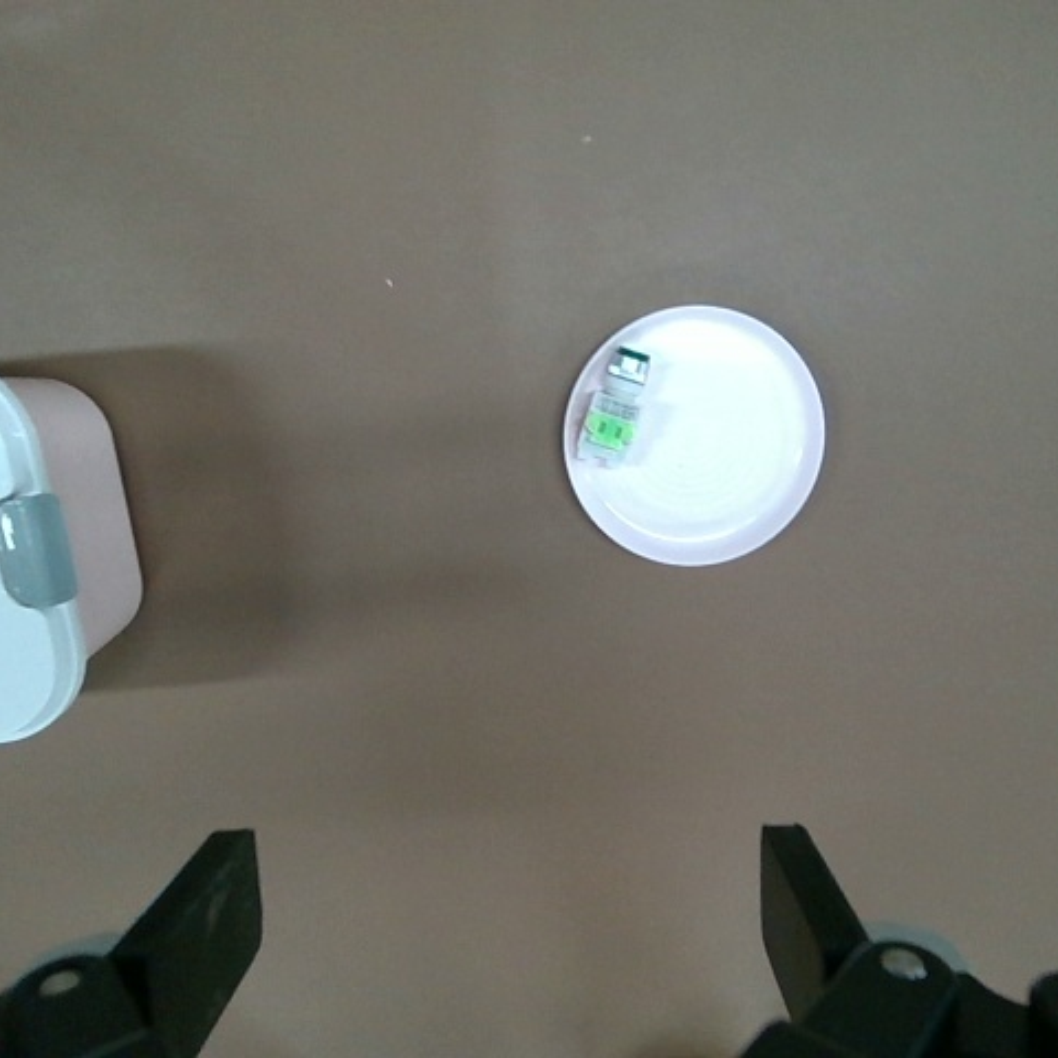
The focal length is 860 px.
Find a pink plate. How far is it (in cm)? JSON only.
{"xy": [741, 461], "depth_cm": 62.4}
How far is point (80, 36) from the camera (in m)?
0.570
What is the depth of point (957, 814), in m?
0.688
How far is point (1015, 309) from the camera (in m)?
0.601
